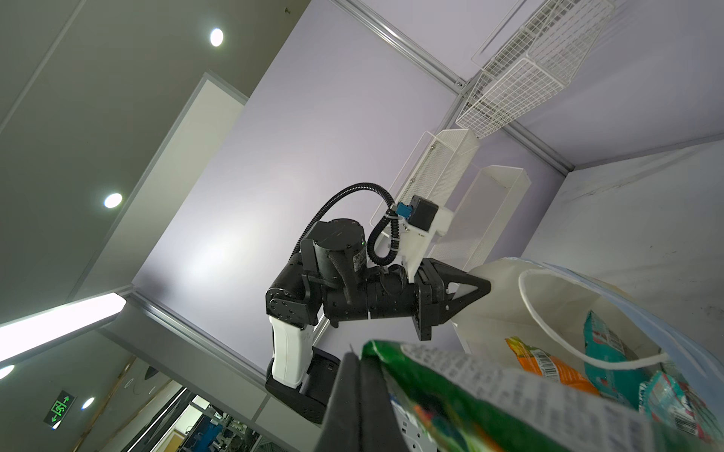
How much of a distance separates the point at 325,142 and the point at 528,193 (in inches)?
25.74

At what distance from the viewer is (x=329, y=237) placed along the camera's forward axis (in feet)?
0.90

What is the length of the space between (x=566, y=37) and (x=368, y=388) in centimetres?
67.0

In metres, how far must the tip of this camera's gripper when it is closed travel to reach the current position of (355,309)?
0.21

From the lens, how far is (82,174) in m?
1.55

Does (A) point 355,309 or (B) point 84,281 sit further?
(B) point 84,281

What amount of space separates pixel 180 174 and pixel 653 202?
132.9 centimetres

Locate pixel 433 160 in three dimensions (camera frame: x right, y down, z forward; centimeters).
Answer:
(22.8, -16.5, 76.7)

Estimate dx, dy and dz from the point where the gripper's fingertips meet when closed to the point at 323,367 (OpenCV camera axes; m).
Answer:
(-0.064, 0.213, 0.384)

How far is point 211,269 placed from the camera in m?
0.76

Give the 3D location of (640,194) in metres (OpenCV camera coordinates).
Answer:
(0.605, -0.049, 0.543)

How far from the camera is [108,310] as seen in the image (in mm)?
618

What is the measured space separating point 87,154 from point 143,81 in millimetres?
535

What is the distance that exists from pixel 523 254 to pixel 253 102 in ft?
3.00

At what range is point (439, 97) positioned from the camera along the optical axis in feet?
2.61

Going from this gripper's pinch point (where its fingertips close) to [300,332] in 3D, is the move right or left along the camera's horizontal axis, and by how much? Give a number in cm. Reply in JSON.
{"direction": "left", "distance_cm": 7.8}

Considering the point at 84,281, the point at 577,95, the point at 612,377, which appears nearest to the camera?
the point at 612,377

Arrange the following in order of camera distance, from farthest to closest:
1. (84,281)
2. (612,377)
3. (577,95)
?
(84,281) → (577,95) → (612,377)

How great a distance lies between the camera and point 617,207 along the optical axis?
1.883ft

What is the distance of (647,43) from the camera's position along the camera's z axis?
0.44 metres

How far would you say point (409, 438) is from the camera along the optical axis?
333mm

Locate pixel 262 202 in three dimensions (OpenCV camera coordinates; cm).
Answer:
(-28.7, -4.4, 76.5)

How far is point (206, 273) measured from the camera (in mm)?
757

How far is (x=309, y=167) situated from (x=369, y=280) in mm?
535

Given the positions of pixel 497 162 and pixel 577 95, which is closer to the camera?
pixel 577 95

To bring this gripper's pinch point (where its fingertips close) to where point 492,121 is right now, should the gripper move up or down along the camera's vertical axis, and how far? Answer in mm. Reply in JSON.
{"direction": "up", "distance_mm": 271}

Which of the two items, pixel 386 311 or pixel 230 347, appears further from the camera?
pixel 230 347
